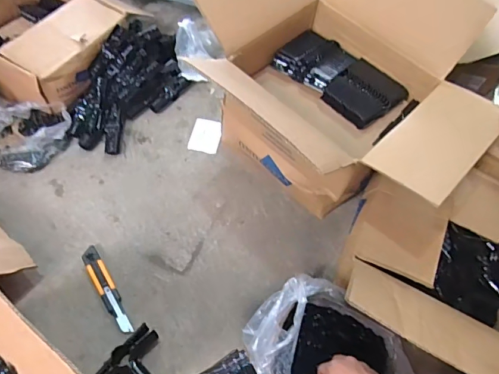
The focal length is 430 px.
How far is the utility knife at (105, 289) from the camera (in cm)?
81.3
